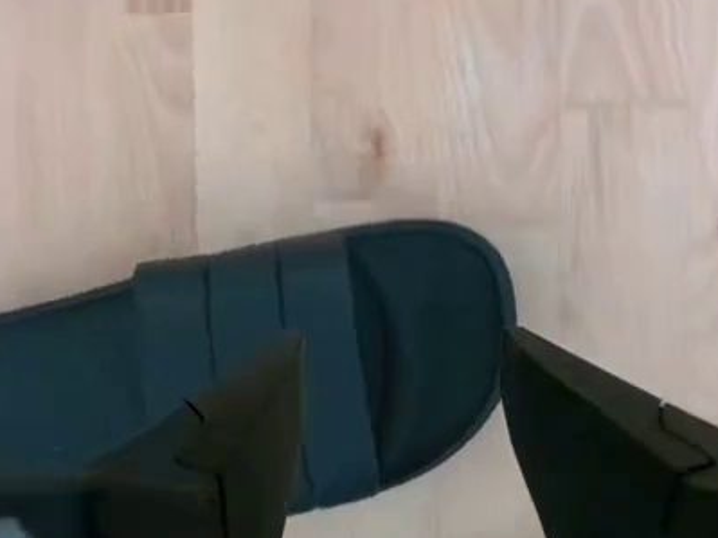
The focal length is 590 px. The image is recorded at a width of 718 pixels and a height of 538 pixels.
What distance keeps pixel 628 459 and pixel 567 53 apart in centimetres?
19.4

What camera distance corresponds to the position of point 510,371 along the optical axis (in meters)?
0.100

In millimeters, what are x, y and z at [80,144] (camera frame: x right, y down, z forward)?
(-119, -53, 243)

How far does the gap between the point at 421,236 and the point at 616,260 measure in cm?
7.8

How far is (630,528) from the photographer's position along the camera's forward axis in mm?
66

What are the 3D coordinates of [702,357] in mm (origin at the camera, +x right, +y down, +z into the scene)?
(131, 33, 224)

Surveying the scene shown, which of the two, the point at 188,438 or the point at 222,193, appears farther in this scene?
the point at 222,193

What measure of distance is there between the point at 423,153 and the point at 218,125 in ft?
0.277

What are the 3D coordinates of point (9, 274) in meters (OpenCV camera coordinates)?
(-0.154, 0.002, 0.252)

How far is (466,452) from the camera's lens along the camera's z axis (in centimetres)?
23.8

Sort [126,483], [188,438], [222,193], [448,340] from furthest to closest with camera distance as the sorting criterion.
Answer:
1. [222,193]
2. [448,340]
3. [188,438]
4. [126,483]

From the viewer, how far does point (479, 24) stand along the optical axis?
223 mm

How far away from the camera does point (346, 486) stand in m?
0.193

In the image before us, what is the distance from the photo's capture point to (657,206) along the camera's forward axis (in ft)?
0.730

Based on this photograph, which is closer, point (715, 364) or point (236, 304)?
point (236, 304)

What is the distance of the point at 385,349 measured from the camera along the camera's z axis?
20.6cm

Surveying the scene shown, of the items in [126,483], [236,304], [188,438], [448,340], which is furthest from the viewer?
[448,340]

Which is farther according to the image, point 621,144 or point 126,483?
point 621,144

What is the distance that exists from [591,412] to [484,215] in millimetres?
162

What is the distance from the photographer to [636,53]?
21.9cm

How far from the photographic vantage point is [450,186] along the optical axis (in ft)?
0.753

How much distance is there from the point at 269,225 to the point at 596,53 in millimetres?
144

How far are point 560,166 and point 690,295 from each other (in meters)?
0.069
